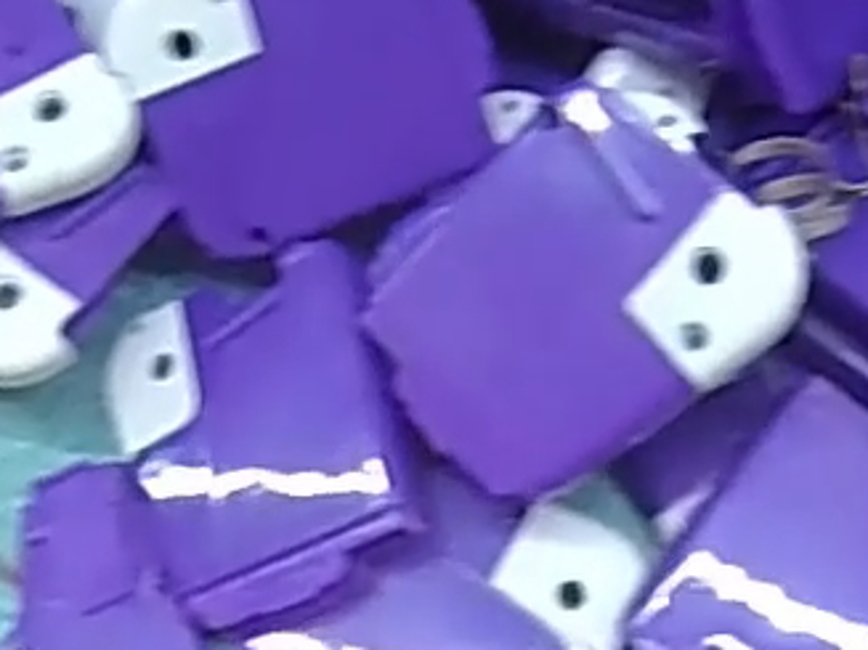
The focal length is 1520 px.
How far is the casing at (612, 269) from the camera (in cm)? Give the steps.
Edges: (416, 429), (729, 183)
Real size ≈ 6.4 cm
Apparent size = √((729 - 416)² + (429 - 183)²) = 398 px
Depth = focal length · real size / apparent size = 1520 · 6.4 / 398 = 24.4 cm
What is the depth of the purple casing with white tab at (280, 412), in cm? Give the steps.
Edges: (197, 292), (307, 603)
Real size ≈ 5.7 cm
Apparent size = √((307 - 197)² + (603 - 292)²) = 330 px
Depth = focal length · real size / apparent size = 1520 · 5.7 / 330 = 26.3 cm
